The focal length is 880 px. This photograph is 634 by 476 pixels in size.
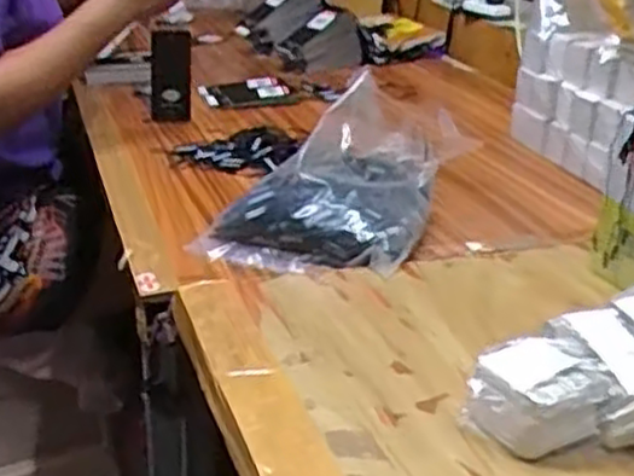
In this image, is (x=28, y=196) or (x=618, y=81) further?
(x=28, y=196)

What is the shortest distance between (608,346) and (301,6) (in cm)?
109.5

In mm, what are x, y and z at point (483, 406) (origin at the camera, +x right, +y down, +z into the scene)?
(96, 97, 508)

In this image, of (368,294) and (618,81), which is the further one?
(618,81)

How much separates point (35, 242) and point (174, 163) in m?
0.216

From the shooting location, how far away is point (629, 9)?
2.687 ft

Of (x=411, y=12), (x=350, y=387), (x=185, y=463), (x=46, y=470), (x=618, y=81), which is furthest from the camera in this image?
(x=411, y=12)

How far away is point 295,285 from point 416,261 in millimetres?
118

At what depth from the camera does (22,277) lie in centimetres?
100.9

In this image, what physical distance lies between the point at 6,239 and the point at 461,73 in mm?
825

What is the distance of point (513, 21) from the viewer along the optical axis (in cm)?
134.8

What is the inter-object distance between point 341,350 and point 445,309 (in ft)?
0.342

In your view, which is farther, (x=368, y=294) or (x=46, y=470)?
(x=46, y=470)

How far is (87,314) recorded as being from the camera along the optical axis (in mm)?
1057

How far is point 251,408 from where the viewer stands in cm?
53.1

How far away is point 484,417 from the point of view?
50.9cm

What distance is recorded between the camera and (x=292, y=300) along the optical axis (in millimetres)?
655

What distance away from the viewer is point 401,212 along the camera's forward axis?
0.737m

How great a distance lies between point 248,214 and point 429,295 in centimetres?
16.9

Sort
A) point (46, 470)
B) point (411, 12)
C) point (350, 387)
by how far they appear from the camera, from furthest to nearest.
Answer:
point (411, 12)
point (46, 470)
point (350, 387)

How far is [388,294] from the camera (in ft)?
2.190

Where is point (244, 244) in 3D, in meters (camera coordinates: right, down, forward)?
(-0.061, 0.006, 0.737)

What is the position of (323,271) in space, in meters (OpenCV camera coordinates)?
(0.005, 0.026, 0.700)
